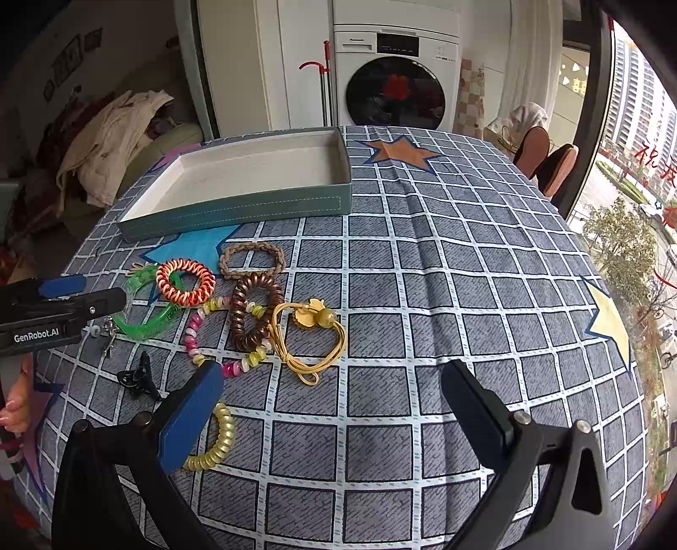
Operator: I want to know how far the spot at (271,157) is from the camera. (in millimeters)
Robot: 390 mm
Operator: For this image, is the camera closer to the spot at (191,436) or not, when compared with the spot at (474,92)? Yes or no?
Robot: yes
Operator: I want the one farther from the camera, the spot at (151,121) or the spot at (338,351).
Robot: the spot at (151,121)
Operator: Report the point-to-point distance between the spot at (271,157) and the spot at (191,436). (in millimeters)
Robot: 424 mm
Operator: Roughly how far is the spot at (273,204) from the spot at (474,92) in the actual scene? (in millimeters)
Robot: 1393 mm
